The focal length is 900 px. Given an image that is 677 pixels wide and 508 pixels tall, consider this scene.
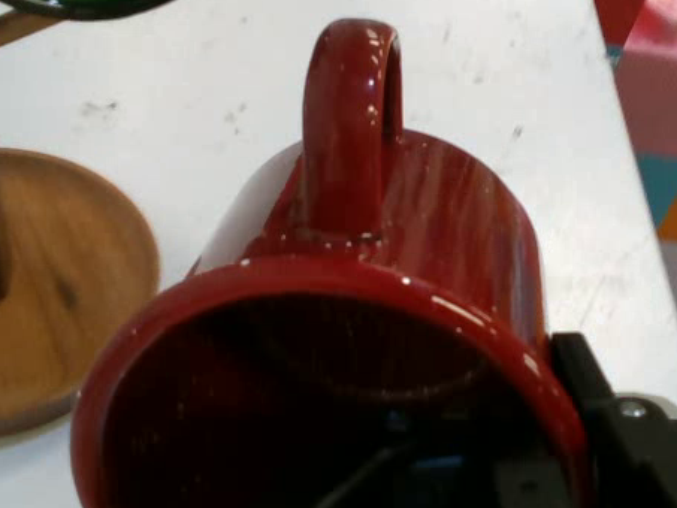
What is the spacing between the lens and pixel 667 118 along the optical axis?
108.4cm

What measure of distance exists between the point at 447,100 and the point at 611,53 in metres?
0.583

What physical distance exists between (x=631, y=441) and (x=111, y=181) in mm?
372

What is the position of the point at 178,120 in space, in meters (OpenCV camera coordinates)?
(-0.087, -0.073, 0.496)

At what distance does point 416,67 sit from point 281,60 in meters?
0.083

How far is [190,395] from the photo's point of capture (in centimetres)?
18.4

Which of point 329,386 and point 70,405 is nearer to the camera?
point 329,386

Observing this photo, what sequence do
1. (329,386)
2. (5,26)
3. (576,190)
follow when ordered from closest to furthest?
(329,386), (5,26), (576,190)

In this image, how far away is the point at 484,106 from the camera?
21.14 inches

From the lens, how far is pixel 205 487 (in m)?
0.182

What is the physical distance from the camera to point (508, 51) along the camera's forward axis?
22.77 inches

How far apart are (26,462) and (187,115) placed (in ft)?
0.701

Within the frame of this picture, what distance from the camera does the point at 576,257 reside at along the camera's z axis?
0.464m

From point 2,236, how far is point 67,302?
3.9 cm

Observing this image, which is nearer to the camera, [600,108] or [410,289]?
[410,289]

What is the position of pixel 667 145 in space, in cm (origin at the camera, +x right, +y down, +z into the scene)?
(41.0, -13.5, 111.1)

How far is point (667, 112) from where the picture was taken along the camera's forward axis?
1.078m

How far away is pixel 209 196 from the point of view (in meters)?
0.462

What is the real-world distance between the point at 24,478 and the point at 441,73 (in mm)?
334

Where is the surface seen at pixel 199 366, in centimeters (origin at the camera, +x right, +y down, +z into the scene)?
(-2.8, 2.3, 18.7)

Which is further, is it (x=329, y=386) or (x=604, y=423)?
(x=329, y=386)

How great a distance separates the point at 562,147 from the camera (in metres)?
0.521

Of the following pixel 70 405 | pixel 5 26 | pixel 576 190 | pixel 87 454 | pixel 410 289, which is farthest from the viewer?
pixel 576 190
